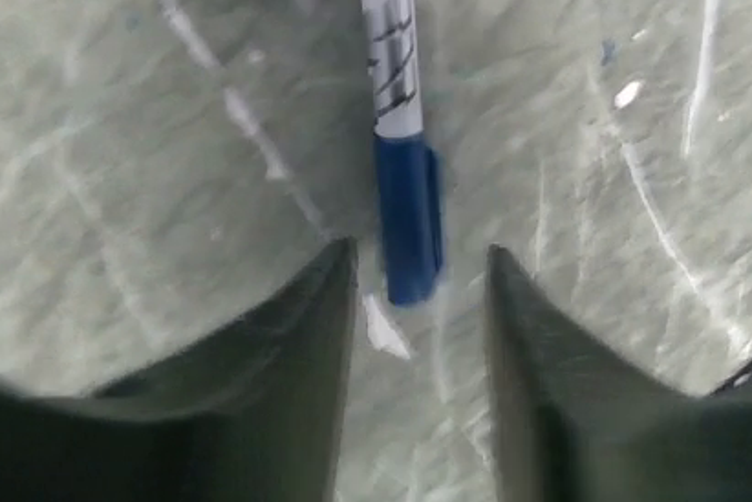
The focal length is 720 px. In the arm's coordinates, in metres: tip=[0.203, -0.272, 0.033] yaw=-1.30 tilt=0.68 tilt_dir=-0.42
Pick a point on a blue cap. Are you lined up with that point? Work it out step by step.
Blue cap: pixel (410, 246)
Where the gripper would land, going straight down: (401, 235)
Offset right in the picture ≈ 0.002 m
Offset up in the picture ≈ -0.004 m
Picture right, in the arm's axes = (cos(yaw), sin(yaw)) = (cos(-1.30), sin(-1.30)) = (0.267, -0.964)
Picture up, in the arm's axes = (-sin(yaw), cos(yaw)) = (0.964, 0.267)
Move = offset right × picture right + offset up × picture up = 0.002 × (0.267, -0.964) + (-0.004) × (0.964, 0.267) = (-0.003, -0.003) m
New position = tip + move = (0.203, -0.272) + (-0.003, -0.003) = (0.200, -0.275) m
Distance to move = √((-0.003)² + (-0.003)²) = 0.004 m
Lined up (within 0.02 m)? 0.004 < 0.02, so yes
